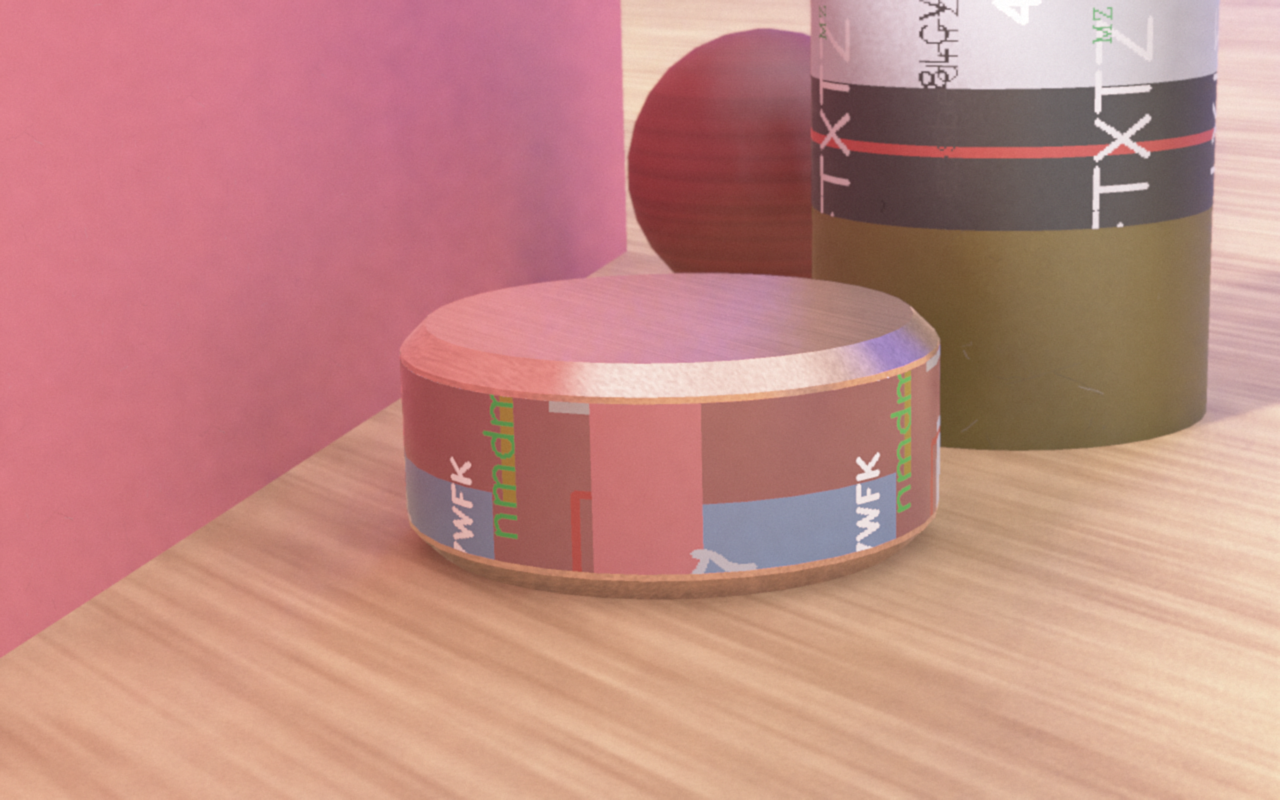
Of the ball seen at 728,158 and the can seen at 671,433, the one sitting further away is the ball.
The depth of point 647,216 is 55 centimeters.
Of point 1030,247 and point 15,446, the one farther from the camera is point 1030,247.
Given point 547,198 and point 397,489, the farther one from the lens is point 547,198.
